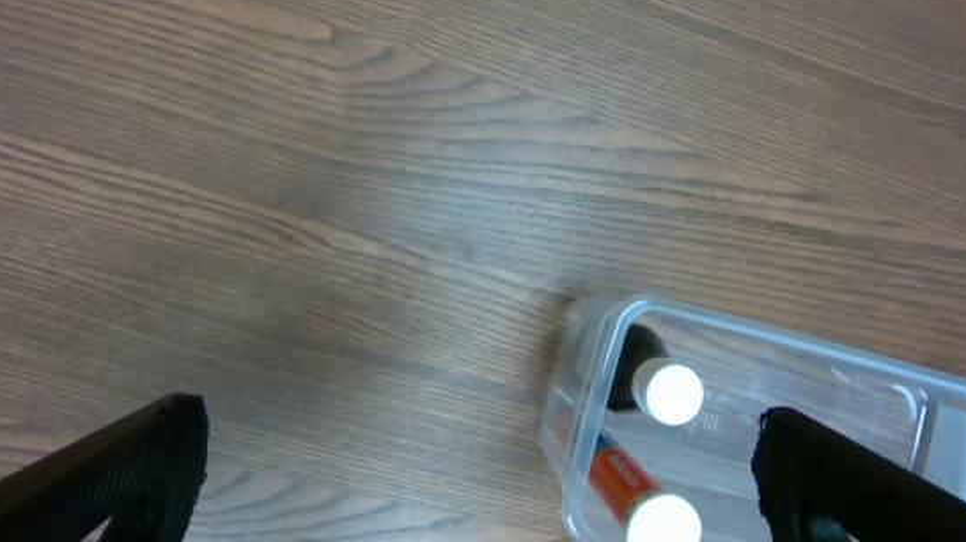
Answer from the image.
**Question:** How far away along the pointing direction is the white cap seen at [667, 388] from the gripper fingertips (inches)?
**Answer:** 5.7

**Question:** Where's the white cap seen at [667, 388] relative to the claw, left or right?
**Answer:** right

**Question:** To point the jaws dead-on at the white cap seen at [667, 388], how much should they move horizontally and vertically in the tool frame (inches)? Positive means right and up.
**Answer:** (3.6, -4.8)

